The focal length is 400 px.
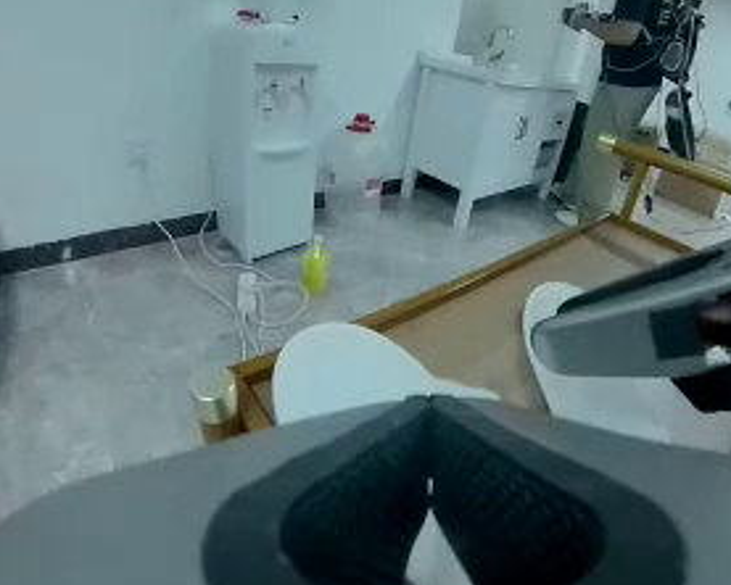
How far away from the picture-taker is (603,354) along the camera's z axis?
15.1 cm

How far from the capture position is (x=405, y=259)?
1.66 m

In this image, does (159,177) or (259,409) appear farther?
(159,177)

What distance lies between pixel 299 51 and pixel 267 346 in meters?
0.94

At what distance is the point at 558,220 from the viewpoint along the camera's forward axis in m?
2.21

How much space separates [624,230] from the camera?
22.00 inches

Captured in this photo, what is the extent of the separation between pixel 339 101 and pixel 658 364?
1746mm

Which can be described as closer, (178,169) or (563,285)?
(563,285)

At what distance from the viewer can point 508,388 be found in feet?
0.98

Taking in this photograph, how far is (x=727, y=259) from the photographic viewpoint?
0.12 metres

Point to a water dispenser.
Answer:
[275, 93]

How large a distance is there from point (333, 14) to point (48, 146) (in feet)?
3.85

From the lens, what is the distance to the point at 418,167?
6.667 ft

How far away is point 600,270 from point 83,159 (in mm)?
1539

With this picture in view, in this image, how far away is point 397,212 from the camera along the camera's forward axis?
2.01m

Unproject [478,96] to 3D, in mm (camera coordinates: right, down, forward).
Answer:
(507, -880, 1593)

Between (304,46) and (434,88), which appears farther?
(434,88)

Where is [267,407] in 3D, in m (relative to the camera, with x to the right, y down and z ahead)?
(-0.063, 0.075, 0.261)
